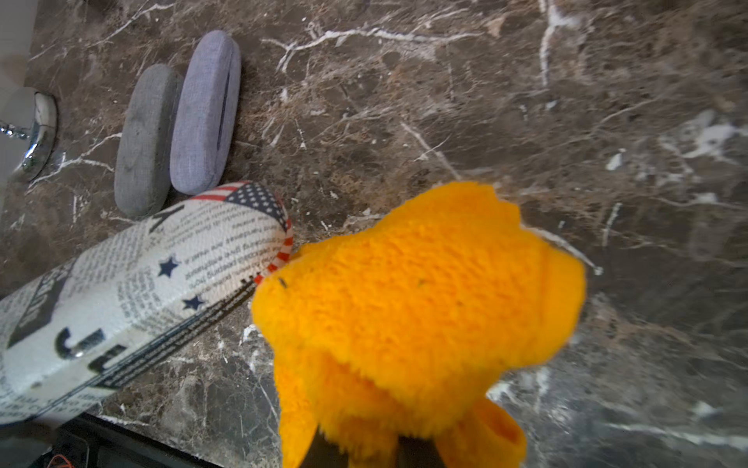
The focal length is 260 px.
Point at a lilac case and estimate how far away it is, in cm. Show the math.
Location: (206, 113)
Endpoints: (178, 106), (235, 119)
Span in pixels = √((235 − 178)² + (119 − 106)²) = 58 px
True span ≈ 5.7 cm
Distance = focal length × true span ÷ span in pixels = 260 × 5.7 ÷ 58 = 25.6 cm
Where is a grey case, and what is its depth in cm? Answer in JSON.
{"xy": [143, 141], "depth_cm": 28.3}
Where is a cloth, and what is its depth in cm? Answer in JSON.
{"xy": [404, 304], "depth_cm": 6.4}
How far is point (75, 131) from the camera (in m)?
0.40
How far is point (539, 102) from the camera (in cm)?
19.0
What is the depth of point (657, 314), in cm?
15.7
